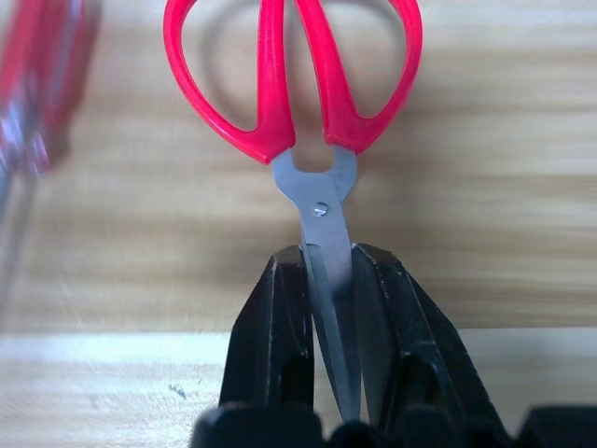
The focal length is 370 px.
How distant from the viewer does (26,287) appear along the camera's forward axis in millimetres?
115

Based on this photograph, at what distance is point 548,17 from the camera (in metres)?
0.148

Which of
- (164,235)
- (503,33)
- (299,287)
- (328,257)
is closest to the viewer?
(299,287)

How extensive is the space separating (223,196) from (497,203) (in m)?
0.093

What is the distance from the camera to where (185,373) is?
0.363 ft

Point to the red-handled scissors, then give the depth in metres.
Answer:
(274, 103), 0.115 metres

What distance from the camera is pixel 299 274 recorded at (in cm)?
8.2

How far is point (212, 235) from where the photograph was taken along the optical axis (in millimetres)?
121

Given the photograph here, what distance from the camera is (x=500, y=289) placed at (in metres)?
0.115

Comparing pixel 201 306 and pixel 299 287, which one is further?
pixel 201 306

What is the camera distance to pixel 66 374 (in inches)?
4.31

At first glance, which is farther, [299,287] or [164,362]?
[164,362]

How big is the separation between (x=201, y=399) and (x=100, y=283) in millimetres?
48

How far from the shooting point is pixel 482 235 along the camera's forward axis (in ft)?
0.394

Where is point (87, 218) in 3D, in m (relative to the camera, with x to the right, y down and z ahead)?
(-0.069, -0.002, 0.121)

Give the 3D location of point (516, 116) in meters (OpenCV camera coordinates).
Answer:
(0.081, -0.041, 0.135)

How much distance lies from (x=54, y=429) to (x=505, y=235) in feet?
0.494

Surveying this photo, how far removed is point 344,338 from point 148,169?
8.6 cm
